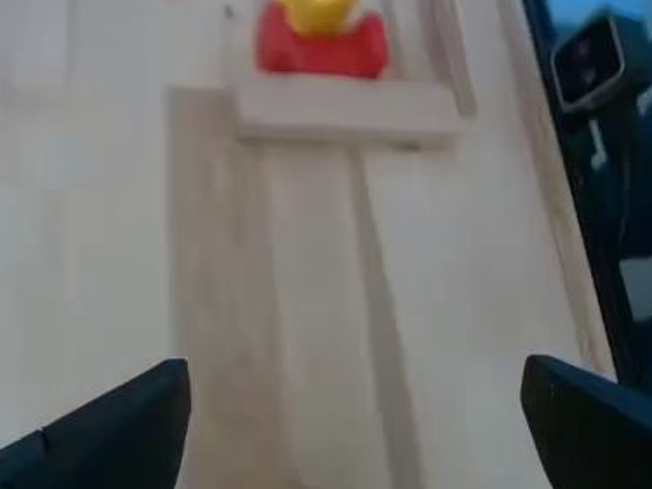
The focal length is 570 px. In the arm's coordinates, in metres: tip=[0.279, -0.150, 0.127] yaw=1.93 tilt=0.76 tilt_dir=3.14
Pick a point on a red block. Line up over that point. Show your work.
Red block: pixel (352, 53)
Where the gripper would land: (224, 440)
Error right in the picture ≈ 0.051 m
Error up in the picture ≈ 0.189 m
Picture right, in the arm's axes = (cos(yaw), sin(yaw)) = (cos(1.93), sin(1.93)) = (-0.352, 0.936)
Picture up, in the arm's axes = (-sin(yaw), cos(yaw)) = (-0.936, -0.352)
Move = error right * picture right + error up * picture up = 0.051 * (-0.352, 0.936) + 0.189 * (-0.936, -0.352) = (-0.195, -0.019) m
Goal = tip + move = (0.279, -0.150) + (-0.195, -0.019) = (0.084, -0.169) m
Distance to move = sqrt((-0.195)^2 + (-0.019)^2) = 0.196 m
Already lined up (within 0.02 m)? 0.196 >= 0.02, so no
